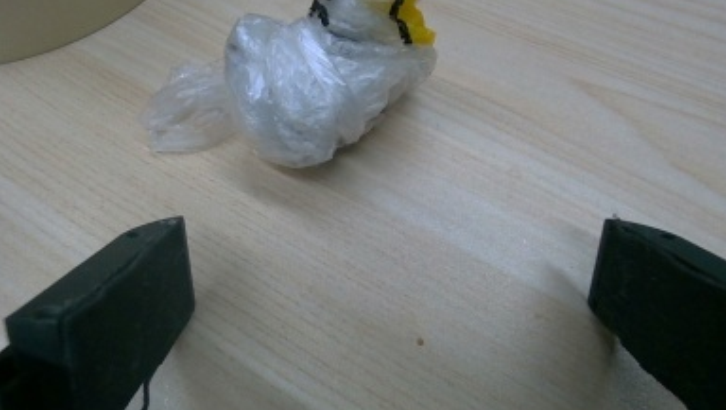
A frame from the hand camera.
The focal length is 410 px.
> Is the surface at <467, 80> in excess of 20 cm from the lens?
No
> please estimate depth for the surface at <339, 119>
Tell me briefly.
9.8 cm from the camera.
> Measure how far the surface at <551, 407> and the surface at <467, 80> are from each other. Tell me briefly.
Around 9.3 cm.
